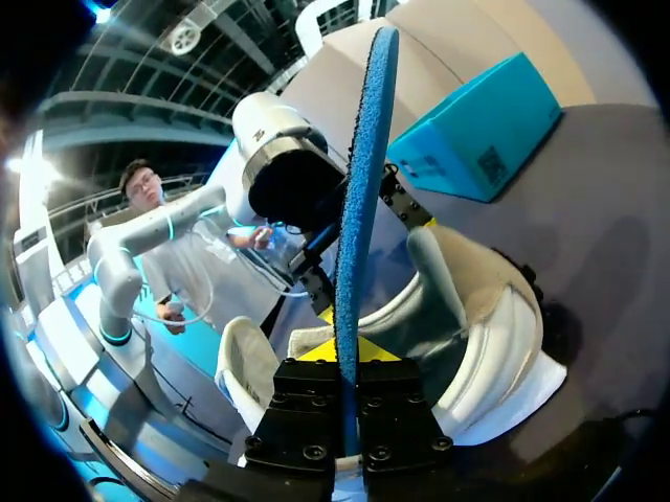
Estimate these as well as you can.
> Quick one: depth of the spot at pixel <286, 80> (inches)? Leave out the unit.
176
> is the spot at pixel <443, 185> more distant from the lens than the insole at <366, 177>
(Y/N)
Y.
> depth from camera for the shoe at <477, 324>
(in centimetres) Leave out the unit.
9
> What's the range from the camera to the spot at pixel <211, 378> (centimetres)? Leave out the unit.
176
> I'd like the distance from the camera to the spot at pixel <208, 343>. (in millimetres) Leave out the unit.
1942
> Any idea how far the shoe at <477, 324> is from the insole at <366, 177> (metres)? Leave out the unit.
0.08
